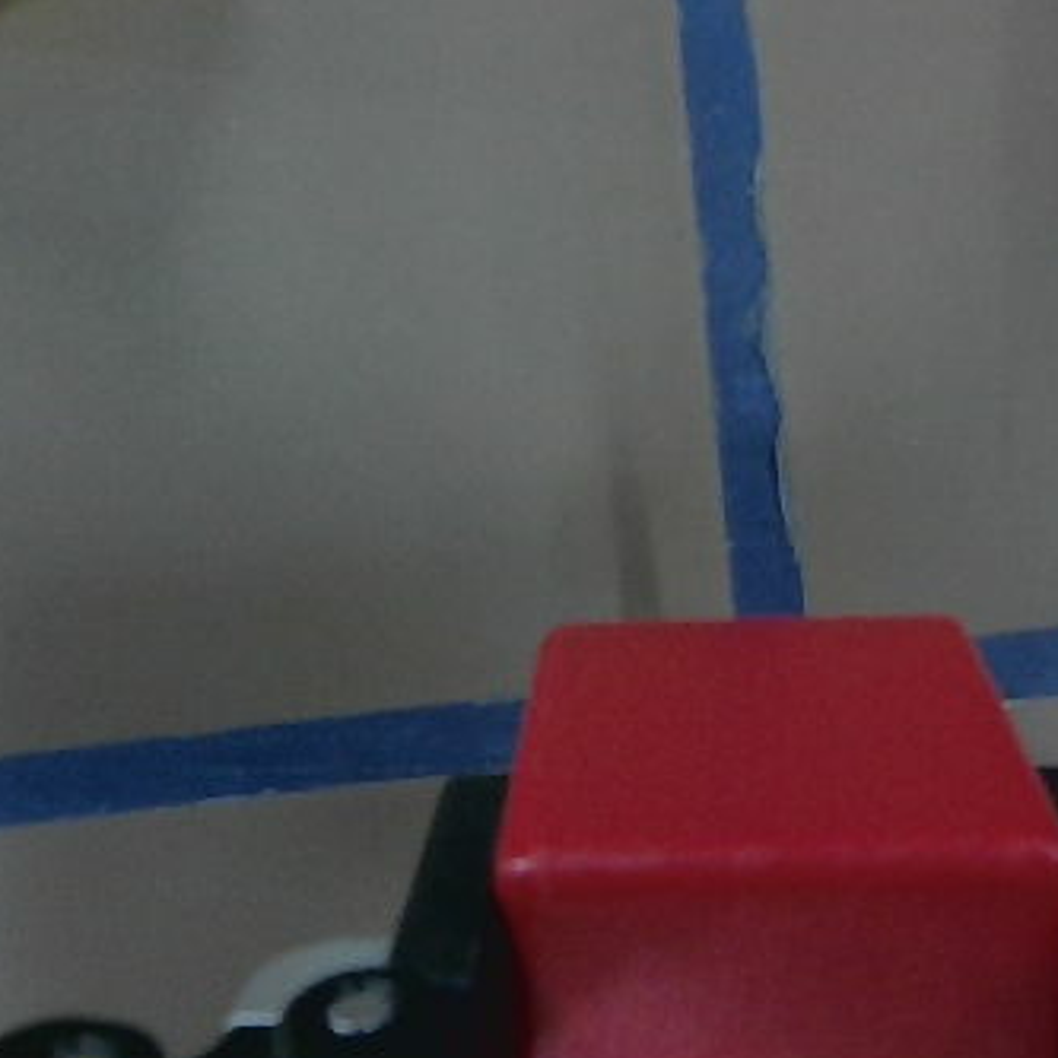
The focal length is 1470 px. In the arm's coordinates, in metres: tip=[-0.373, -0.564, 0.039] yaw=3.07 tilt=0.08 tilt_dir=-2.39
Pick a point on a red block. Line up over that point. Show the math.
Red block: at (789, 859)
Spot straight below the gripper: (761, 851)
Offset right in the image ≈ -0.001 m
Offset up in the image ≈ 0.013 m
Image right, in the arm's axes = (cos(yaw), sin(yaw)) = (cos(3.07), sin(3.07)) = (-0.997, 0.072)
Image up, in the arm's axes = (-sin(yaw), cos(yaw)) = (-0.072, -0.997)
Move = offset right × image right + offset up × image up = -0.001 × (-0.997, 0.072) + 0.013 × (-0.072, -0.997) = (0.000, -0.013) m
Target = tip + move = (-0.373, -0.564) + (0.000, -0.013) = (-0.373, -0.577) m
Distance to move = √(0.000² + (-0.013)²) = 0.013 m
Lined up before moving (within 0.02 m)? 0.013 < 0.02, so yes
